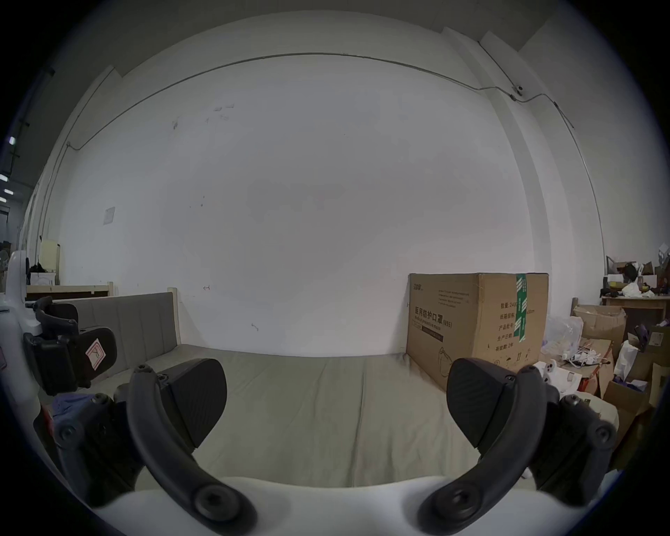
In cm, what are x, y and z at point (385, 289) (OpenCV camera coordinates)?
(30.0, 12.1, 113.9)

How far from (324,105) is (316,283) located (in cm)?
130.1

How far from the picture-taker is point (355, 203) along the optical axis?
3.758 ft

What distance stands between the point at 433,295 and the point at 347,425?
0.675 meters

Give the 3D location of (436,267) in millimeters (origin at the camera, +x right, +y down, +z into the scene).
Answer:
(645, -7, 1157)

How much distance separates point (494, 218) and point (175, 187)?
2418 millimetres

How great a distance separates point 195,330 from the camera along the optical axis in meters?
1.058

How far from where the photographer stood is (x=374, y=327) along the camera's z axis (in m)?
1.125

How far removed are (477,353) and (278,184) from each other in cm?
131.8

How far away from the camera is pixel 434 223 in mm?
1160

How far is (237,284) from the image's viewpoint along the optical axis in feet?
3.580

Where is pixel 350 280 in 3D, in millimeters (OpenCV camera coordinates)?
(92, 70, 1129)

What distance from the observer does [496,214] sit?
3.819ft

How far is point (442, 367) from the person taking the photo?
70.7 centimetres

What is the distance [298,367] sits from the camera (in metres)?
0.927

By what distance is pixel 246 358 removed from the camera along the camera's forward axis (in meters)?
0.971

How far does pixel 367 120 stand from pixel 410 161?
0.433 m

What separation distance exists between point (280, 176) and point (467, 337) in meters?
1.280
